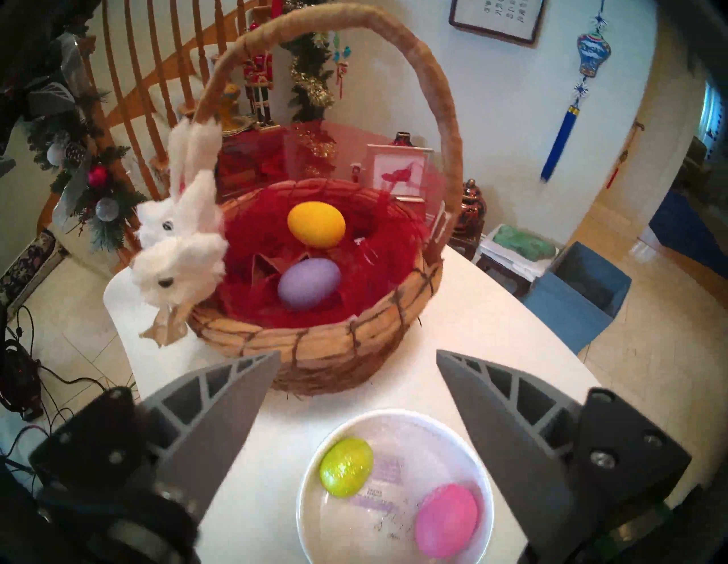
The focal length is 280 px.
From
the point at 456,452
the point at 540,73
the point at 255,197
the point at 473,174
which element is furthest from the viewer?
the point at 473,174

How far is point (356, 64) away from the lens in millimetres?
1174

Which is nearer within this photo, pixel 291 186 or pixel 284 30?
pixel 284 30

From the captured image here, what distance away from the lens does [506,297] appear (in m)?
0.371

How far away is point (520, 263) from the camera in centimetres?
113.2

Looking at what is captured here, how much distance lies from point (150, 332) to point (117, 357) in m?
1.276

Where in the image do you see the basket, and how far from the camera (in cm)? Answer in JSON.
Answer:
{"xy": [335, 346], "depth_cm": 17.8}

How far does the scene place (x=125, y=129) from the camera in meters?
0.949

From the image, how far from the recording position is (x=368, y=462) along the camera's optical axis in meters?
0.189

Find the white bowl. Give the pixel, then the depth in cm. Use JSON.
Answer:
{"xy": [310, 488], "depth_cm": 17.9}

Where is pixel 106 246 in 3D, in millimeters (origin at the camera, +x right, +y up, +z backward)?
(-877, 112, -837)

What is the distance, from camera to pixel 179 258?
5.79 inches

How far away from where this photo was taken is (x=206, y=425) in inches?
2.83

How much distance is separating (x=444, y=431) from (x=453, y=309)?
179 mm

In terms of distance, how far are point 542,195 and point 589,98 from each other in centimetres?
46.0

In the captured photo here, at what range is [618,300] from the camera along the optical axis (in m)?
1.032

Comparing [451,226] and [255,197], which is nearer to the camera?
[451,226]

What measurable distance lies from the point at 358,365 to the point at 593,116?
1.332 m

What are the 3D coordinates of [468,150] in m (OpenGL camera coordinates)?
(0.543, 0.637, -1.306)
